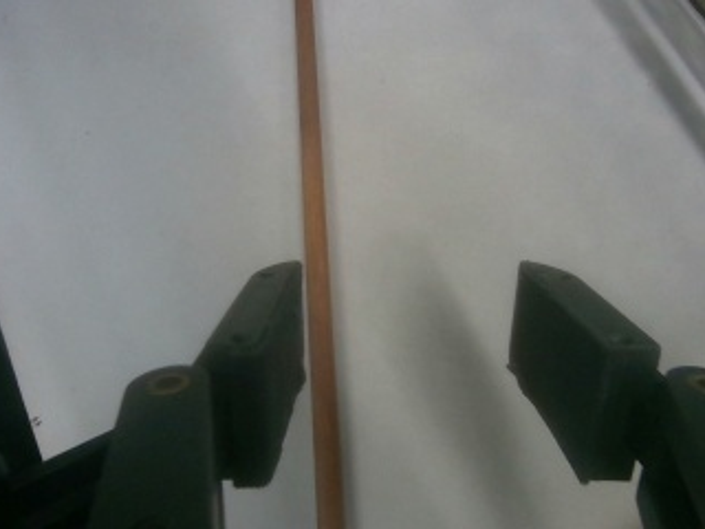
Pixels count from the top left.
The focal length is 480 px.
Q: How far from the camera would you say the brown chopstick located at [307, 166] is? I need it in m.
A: 0.151 m
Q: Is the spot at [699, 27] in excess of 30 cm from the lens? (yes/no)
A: No
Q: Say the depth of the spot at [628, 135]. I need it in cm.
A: 14.2 cm
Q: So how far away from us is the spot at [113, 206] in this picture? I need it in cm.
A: 15.6 cm
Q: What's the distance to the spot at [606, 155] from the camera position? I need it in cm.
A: 14.2 cm
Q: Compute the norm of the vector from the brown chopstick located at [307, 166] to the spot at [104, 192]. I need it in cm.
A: 6.7 cm
